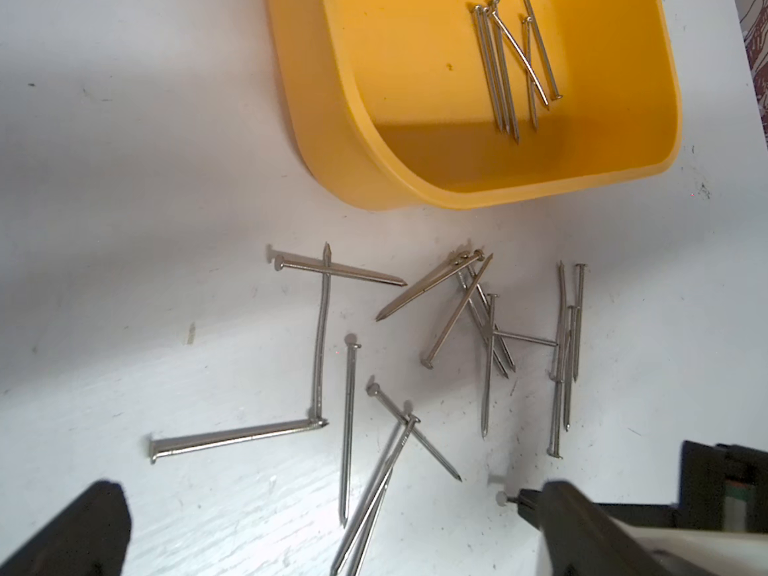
The horizontal offset in the image from the tool tip to the nail @ [174, 445] is 6.1cm to the left.
The along-axis distance from the fingertips to the nail @ [174, 445] works out to 5.6cm.
